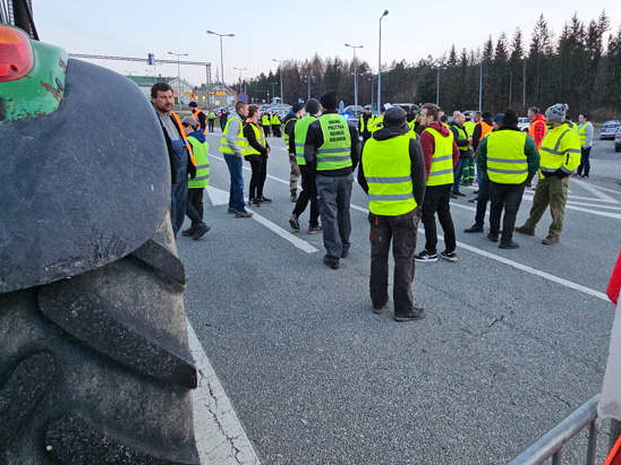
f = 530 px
the black trousers @ (401, 252) distance from viewpoint	4.47 m
depth at the man wearing cap @ (392, 212)	4.44 m
the man wearing cap @ (392, 212) length	1.79 m
point-to-point distance the man wearing cap @ (392, 212)–the black trousers @ (401, 252)	0.36 m
width (the black trousers @ (401, 252))	0.37 m
